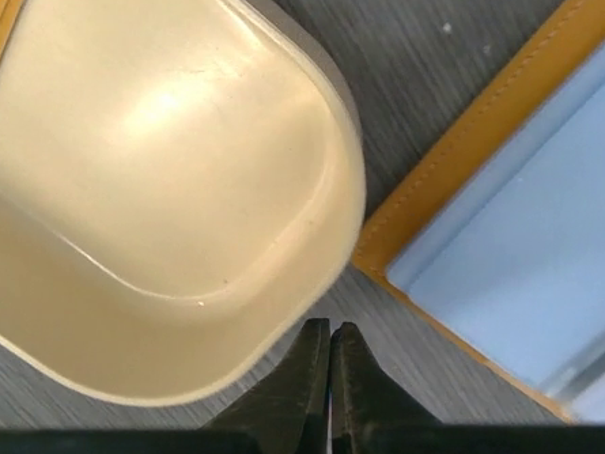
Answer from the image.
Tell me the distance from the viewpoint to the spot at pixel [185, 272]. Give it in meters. Around 0.179 m.
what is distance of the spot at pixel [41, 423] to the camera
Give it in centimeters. Around 21.3 cm.
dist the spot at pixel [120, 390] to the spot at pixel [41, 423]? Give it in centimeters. Around 8.6 cm.
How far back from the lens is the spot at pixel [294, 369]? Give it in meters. Around 0.105 m.
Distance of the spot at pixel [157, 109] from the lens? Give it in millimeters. Around 163 mm.
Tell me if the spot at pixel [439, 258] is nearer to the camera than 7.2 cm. No.
